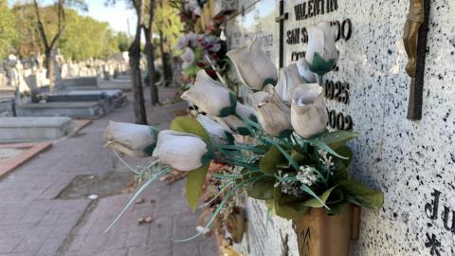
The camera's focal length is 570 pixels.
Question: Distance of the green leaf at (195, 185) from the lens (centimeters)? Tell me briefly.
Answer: In camera coordinates, the green leaf at (195, 185) has a depth of 81.9 cm.

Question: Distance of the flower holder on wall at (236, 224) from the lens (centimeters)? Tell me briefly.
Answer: In camera coordinates, the flower holder on wall at (236, 224) has a depth of 162.9 cm.

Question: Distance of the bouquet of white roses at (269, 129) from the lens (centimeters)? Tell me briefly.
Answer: In camera coordinates, the bouquet of white roses at (269, 129) has a depth of 74.6 cm.

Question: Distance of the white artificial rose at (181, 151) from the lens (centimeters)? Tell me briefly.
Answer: In camera coordinates, the white artificial rose at (181, 151) has a depth of 75.1 cm.

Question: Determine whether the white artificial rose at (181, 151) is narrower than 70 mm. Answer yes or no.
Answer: Yes

